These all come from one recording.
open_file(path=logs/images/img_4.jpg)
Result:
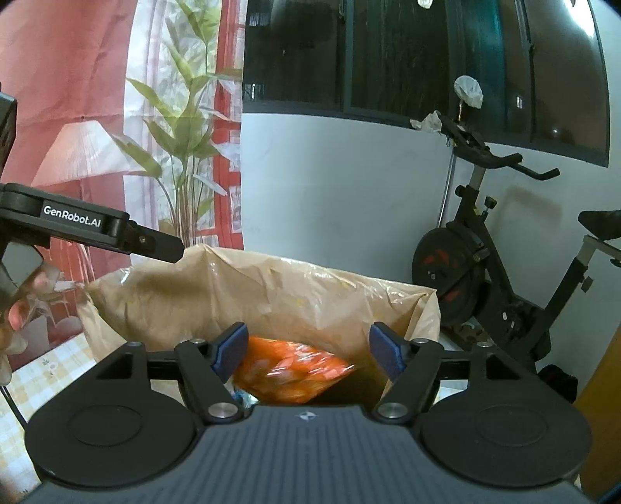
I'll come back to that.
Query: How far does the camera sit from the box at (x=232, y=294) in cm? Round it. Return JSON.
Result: {"value_cm": 36}
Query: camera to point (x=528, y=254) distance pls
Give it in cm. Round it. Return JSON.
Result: {"value_cm": 102}
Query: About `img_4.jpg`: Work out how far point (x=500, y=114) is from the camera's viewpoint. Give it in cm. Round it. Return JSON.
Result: {"value_cm": 120}
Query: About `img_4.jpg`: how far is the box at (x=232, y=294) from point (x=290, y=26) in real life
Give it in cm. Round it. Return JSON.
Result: {"value_cm": 138}
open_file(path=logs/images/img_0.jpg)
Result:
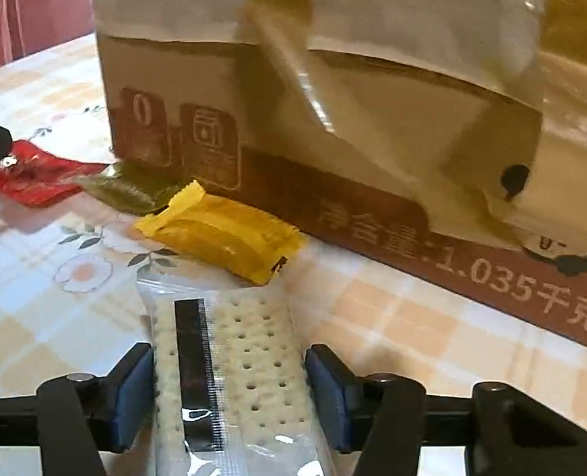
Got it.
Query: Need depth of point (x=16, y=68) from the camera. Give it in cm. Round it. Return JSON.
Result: {"value_cm": 46}
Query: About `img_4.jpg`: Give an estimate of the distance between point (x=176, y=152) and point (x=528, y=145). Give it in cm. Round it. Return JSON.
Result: {"value_cm": 146}
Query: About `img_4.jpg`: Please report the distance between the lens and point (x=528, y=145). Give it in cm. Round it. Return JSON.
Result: {"value_cm": 101}
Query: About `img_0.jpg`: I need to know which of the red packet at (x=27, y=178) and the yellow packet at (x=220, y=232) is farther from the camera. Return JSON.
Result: {"value": "red packet"}
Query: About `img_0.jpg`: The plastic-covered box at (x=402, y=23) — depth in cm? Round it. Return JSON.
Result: {"value_cm": 15}
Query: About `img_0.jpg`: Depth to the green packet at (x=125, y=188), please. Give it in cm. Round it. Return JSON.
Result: {"value_cm": 25}
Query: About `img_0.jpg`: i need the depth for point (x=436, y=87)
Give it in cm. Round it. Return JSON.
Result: {"value_cm": 16}
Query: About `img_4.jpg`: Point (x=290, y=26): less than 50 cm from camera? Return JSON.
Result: {"value": false}
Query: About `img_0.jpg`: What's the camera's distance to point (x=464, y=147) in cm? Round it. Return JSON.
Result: {"value_cm": 17}
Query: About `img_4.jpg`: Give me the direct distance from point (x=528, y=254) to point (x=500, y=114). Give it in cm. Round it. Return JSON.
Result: {"value_cm": 80}
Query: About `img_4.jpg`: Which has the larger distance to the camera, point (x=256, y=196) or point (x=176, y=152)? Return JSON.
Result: {"value": "point (x=256, y=196)"}
